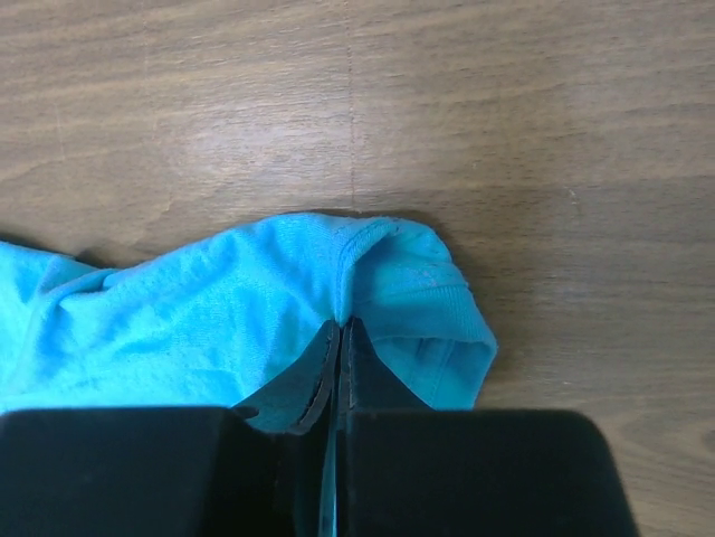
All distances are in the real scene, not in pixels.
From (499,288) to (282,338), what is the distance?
7.8 cm

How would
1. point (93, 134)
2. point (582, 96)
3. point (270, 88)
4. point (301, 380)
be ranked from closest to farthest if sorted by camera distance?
point (301, 380)
point (582, 96)
point (270, 88)
point (93, 134)

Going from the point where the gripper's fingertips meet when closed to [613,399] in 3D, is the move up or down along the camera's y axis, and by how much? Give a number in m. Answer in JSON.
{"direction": "down", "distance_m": 0.021}

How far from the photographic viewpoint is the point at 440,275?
0.445 ft

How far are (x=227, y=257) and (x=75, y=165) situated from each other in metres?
0.075

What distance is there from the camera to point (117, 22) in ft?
0.481

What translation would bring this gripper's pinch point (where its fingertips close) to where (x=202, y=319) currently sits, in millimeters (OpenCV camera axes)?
(-56, -1, 21)

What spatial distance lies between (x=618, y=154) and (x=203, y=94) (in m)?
0.127

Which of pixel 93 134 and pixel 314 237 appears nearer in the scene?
pixel 314 237

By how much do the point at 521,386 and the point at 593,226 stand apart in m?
0.056

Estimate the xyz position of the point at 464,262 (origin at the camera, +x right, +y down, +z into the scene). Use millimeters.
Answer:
(32, -3, 137)

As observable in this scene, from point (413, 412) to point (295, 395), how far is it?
54 millimetres

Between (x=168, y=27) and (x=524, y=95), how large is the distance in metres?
0.114

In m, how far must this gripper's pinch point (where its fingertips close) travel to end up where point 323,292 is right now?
0.014

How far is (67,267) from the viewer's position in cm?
18.0

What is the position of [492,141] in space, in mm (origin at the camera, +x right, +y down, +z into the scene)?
(37, -37, 124)

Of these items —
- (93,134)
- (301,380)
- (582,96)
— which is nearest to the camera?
(301,380)

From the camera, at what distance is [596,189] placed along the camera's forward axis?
0.393 feet

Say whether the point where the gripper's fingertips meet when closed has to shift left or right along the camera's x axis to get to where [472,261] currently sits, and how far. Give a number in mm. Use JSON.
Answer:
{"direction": "right", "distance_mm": 40}

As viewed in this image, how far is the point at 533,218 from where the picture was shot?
0.127m

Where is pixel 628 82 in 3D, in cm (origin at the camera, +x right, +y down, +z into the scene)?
(6.8, -4.8, 11.0)

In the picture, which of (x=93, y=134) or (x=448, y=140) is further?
(x=93, y=134)

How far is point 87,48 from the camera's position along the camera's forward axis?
0.503 feet

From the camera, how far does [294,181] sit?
0.478 feet

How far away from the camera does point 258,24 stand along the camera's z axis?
13.3 cm

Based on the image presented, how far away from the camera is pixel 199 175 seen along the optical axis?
15.6 cm
